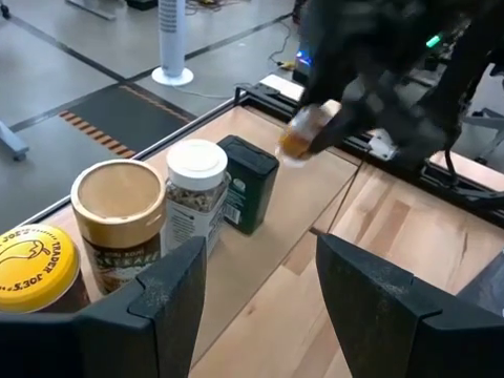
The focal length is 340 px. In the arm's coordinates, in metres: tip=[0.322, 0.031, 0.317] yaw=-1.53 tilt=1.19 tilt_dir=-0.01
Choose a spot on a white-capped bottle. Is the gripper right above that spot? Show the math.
White-capped bottle: at (194, 189)
Spot straight below the gripper: below the picture
Error right in the picture: about -0.024 m
Error up in the picture: about 0.113 m
Picture right, in the arm's axes = (cos(yaw), sin(yaw)) = (cos(-1.53), sin(-1.53)) = (0.041, -0.999)
Picture up, in the arm's axes = (-sin(yaw), cos(yaw)) = (0.999, 0.041)
Move = error right * picture right + error up * picture up = -0.024 * (0.041, -0.999) + 0.113 * (0.999, 0.041) = (0.112, 0.029) m
Target = tip + move = (0.322, 0.031) + (0.112, 0.029) = (0.434, 0.060) m
Length of the move = sqrt(0.112^2 + 0.029^2) = 0.116 m
Lined up (within 0.02 m)? 0.116 >= 0.02, so no
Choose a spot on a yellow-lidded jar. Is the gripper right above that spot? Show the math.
Yellow-lidded jar: at (27, 261)
Spot straight below the gripper: below the picture
Error right in the picture: about -0.106 m
Error up in the picture: about 0.036 m
Picture right, in the arm's axes = (cos(yaw), sin(yaw)) = (cos(-1.53), sin(-1.53)) = (0.041, -0.999)
Picture up, in the arm's axes = (-sin(yaw), cos(yaw)) = (0.999, 0.041)
Move = error right * picture right + error up * picture up = -0.106 * (0.041, -0.999) + 0.036 * (0.999, 0.041) = (0.032, 0.107) m
Target = tip + move = (0.322, 0.031) + (0.032, 0.107) = (0.354, 0.138) m
Length of the move = sqrt(0.032^2 + 0.107^2) = 0.112 m
Lined up (within 0.02 m)? 0.112 >= 0.02, so no
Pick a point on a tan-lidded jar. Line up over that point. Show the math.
Tan-lidded jar: at (117, 214)
Spot straight below the gripper: below the picture
Error right in the picture: about -0.071 m
Error up in the picture: about 0.080 m
Picture right, in the arm's axes = (cos(yaw), sin(yaw)) = (cos(-1.53), sin(-1.53)) = (0.041, -0.999)
Picture up, in the arm's axes = (-sin(yaw), cos(yaw)) = (0.999, 0.041)
Move = error right * picture right + error up * picture up = -0.071 * (0.041, -0.999) + 0.080 * (0.999, 0.041) = (0.077, 0.074) m
Target = tip + move = (0.322, 0.031) + (0.077, 0.074) = (0.399, 0.105) m
Length of the move = sqrt(0.077^2 + 0.074^2) = 0.107 m
Lined up before the move (within 0.02 m)? 0.107 >= 0.02, so no
